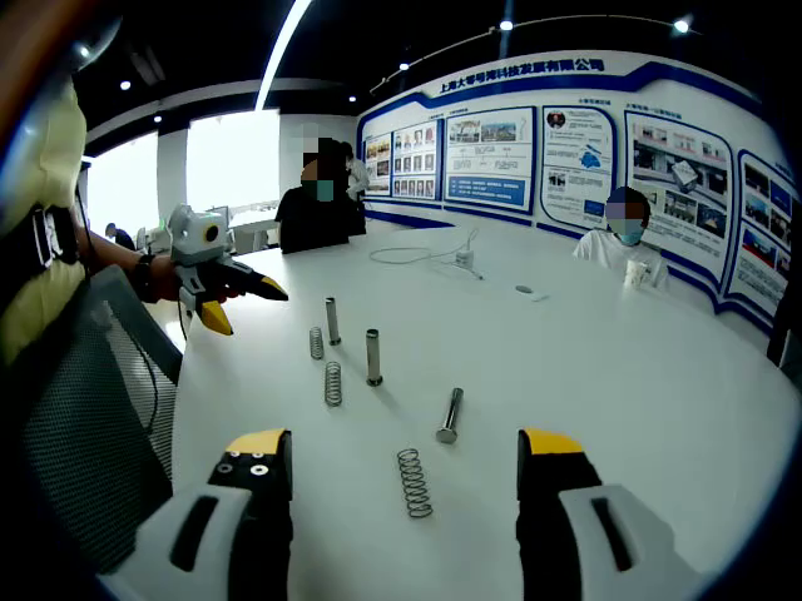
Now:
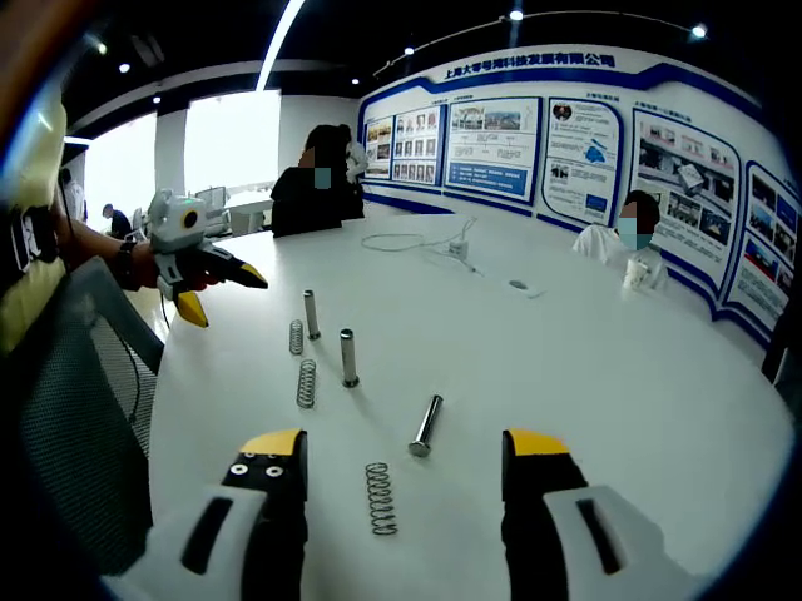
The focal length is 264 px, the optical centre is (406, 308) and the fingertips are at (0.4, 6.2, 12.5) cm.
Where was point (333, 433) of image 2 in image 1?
[361, 428]
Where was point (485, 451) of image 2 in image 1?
[502, 446]
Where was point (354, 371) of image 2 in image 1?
[378, 370]
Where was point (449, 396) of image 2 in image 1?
[466, 390]
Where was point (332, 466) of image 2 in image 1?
[363, 456]
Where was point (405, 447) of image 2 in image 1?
[432, 435]
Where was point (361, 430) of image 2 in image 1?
[387, 423]
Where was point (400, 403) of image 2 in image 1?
[422, 398]
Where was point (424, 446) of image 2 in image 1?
[451, 432]
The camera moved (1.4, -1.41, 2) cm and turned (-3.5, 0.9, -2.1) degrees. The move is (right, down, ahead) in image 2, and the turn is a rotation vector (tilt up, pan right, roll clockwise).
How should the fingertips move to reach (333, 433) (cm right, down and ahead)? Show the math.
Match in image 1: (361, 428)
Lens distortion: too large to triangulate
Depth by eye: about 18.8 cm
Right of the camera: about -5.8 cm
Down from the camera: about 10.0 cm
From the fingertips = (right, down, depth) - fingertips = (-5.8, 10.0, 18.8) - (0.4, 6.2, 12.5) = (-6.2, 3.8, 6.3) cm
Between the fingers? no
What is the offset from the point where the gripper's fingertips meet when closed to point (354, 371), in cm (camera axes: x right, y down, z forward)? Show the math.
Match in image 1: (378, 370)
Lens distortion: small
Corrected for the turn = (378, 370) rotated by (3.5, -0.9, 2.1) degrees = (372, 352)
Shift in y = 352 - 371 = -19 px
Pixels from centre = 352 - 308 = 44 px
Depth = (focal length * move down - pixels from centre * move ahead) / shift = (264 * (-1.41) - 44 * 2) / (-19) = (-372.24 - 88) / (-19) = -460.24 / (-19) = 24.2 cm
Right of the camera: about -4.9 cm
Down from the camera: about 6.0 cm
From the fingertips = (right, down, depth) - fingertips = (-4.9, 6.0, 24.2) - (0.4, 6.2, 12.5) = (-5.3, -0.2, 11.7) cm
Between the fingers? no
